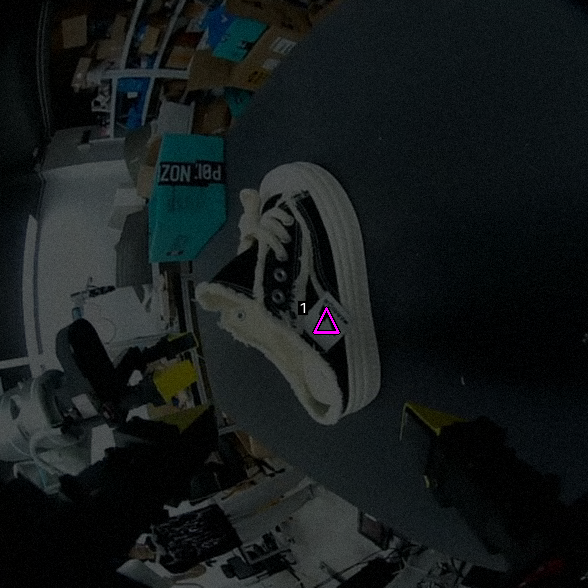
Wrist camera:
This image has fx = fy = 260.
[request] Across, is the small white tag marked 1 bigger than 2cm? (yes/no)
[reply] Yes.
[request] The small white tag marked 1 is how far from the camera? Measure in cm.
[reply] 20.9
